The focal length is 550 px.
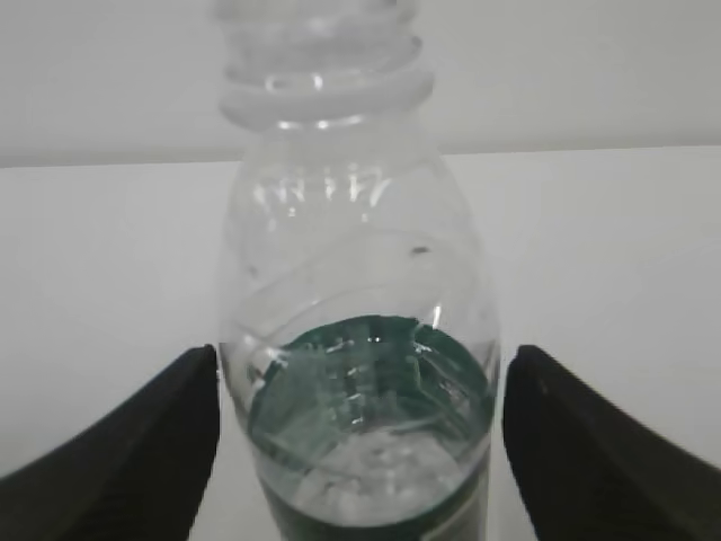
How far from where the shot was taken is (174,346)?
26.3 cm

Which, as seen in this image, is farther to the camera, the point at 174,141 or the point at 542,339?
the point at 174,141

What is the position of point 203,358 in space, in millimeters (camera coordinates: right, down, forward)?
(-32, 22, 110)

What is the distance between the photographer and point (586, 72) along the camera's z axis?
35.7 centimetres

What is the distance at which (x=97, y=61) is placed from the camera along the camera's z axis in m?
0.387

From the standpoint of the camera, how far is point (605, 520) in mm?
75

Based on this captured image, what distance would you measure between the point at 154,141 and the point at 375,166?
173 mm

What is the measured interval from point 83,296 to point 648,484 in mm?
295

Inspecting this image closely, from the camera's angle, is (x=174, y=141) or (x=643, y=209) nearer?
(x=643, y=209)

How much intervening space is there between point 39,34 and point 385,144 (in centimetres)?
24.7

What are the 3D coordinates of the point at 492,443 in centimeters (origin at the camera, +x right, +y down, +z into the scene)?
(4.9, 7.3, 21.0)

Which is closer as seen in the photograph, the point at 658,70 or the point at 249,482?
the point at 249,482

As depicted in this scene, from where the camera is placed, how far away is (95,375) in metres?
0.251

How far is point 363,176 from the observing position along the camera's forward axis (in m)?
0.387

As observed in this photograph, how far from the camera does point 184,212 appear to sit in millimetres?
363

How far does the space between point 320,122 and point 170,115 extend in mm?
111

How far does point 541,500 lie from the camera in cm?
10.0
